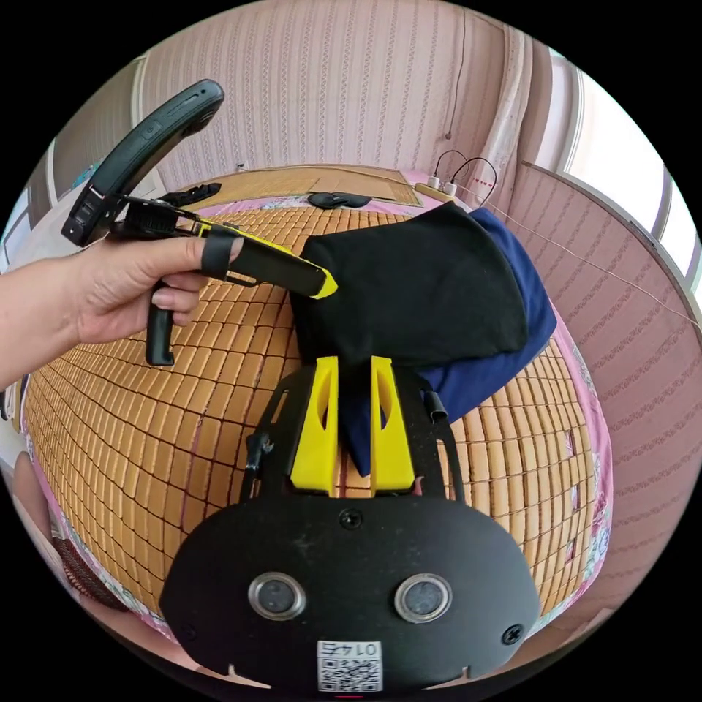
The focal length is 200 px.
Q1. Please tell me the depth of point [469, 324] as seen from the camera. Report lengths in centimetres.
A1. 20.2 cm.

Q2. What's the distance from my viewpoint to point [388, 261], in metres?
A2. 0.218 m.

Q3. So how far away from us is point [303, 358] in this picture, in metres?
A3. 0.228 m.

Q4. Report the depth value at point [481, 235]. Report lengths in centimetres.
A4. 21.5 cm.

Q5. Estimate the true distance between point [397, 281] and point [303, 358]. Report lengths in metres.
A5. 0.134 m.

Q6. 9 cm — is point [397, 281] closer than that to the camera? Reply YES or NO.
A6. NO.

